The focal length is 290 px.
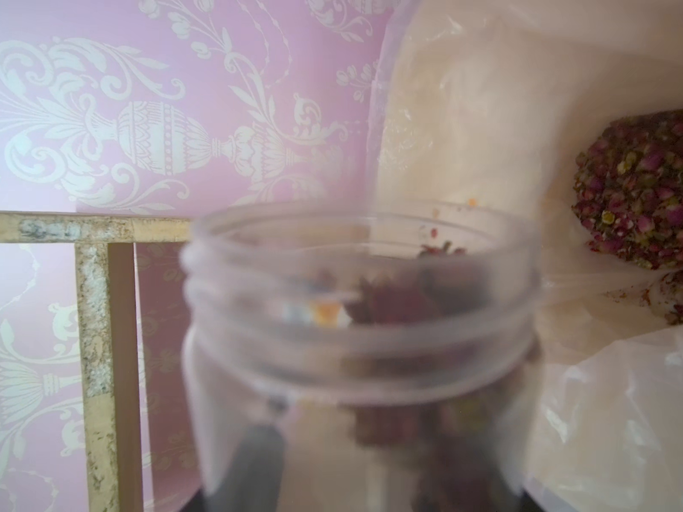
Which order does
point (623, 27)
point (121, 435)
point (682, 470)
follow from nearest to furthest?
1. point (682, 470)
2. point (623, 27)
3. point (121, 435)

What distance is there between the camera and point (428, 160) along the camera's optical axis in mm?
192

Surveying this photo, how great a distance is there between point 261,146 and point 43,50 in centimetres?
22.6

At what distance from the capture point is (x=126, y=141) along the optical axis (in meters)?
0.355

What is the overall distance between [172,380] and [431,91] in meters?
0.462

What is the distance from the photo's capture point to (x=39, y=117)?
0.320 meters

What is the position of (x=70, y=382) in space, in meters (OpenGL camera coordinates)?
(-0.322, -0.142, -0.369)

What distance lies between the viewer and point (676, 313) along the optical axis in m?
0.237

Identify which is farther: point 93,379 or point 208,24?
point 208,24

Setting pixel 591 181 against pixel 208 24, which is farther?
pixel 208 24

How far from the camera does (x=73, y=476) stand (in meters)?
0.385

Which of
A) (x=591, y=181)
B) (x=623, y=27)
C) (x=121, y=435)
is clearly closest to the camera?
(x=623, y=27)

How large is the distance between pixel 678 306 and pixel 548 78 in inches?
8.76

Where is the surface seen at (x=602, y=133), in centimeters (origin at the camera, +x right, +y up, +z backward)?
(26.4, 11.6, -27.0)

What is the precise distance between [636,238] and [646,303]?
0.199 ft

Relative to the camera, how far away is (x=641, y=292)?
24.6cm

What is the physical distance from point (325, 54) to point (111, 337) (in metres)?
0.453

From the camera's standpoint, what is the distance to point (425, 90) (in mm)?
178

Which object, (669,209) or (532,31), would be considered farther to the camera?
(669,209)

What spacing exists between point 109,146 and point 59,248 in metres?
0.121

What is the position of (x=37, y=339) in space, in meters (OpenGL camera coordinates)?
(-0.339, -0.088, -0.348)

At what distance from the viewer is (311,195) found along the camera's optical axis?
47.9cm

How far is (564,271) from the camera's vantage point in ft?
0.846
